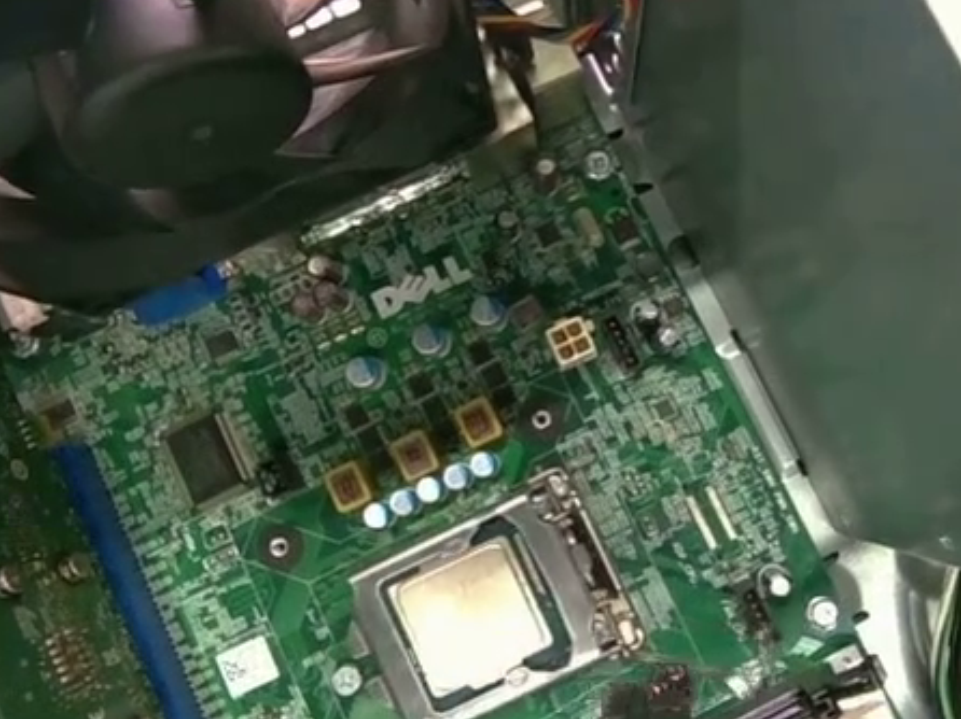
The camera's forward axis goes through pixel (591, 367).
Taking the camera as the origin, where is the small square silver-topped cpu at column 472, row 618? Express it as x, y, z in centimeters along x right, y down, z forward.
(-2.9, 6.3, 21.3)

